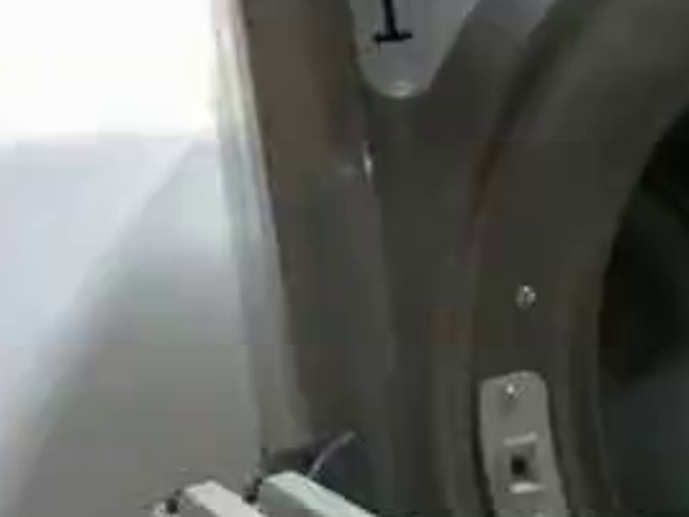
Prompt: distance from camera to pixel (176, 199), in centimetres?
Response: 113.8 cm.

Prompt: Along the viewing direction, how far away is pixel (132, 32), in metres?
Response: 1.163 m.

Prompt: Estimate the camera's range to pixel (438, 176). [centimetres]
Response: 38.5 cm.

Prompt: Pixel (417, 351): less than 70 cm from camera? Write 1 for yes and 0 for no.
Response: 1

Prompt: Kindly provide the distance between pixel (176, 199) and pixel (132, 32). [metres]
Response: 0.228 m.

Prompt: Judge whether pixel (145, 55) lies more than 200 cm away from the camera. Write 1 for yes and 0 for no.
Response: 0

